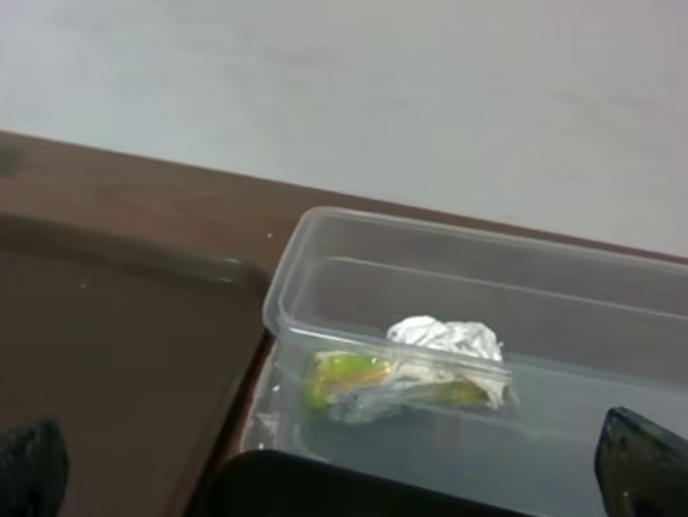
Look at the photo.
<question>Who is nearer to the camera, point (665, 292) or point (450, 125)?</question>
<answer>point (665, 292)</answer>
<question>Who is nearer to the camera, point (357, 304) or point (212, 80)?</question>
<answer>point (357, 304)</answer>
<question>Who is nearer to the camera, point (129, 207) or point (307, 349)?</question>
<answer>point (307, 349)</answer>
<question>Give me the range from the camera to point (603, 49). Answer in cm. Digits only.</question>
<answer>51.9</answer>
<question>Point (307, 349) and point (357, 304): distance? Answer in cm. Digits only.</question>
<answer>11.6</answer>
